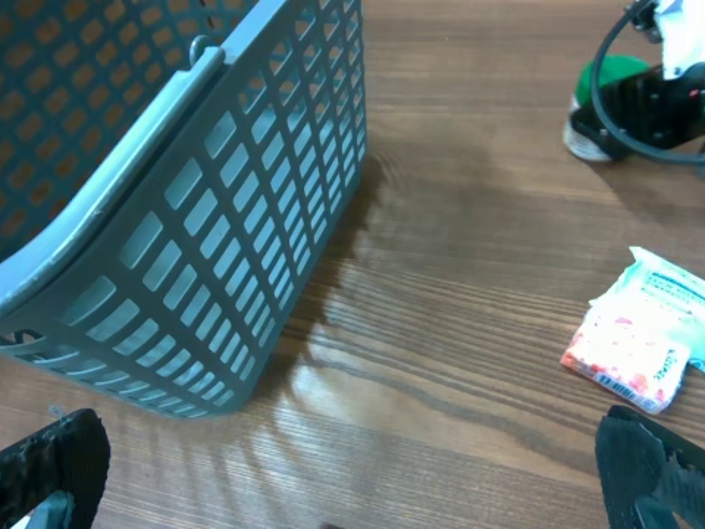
Q: Report the depth value at the surface at (x=558, y=438).
A: From where the picture was taken, the surface at (x=558, y=438) is about 0.361 m away.
Q: Please tell me the depth of the surface at (x=341, y=453) as seen from the camera.
A: The depth of the surface at (x=341, y=453) is 0.385 m.
Q: how far away is the surface at (x=341, y=453) from the surface at (x=473, y=359)
A: The surface at (x=473, y=359) and the surface at (x=341, y=453) sit about 0.136 m from each other.
Q: Is the gap between the camera and the surface at (x=476, y=366) smaller than 0.2 m?
A: No
Q: Depth estimate for the surface at (x=315, y=412), please.
A: The picture puts the surface at (x=315, y=412) at a depth of 0.408 m.
